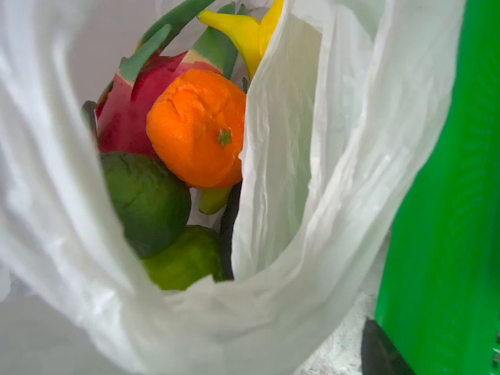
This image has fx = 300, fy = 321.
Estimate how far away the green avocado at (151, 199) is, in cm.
17.4
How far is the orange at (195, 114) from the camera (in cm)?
18.0
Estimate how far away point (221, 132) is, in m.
0.183
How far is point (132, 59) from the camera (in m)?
0.218
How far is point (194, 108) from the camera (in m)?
0.179
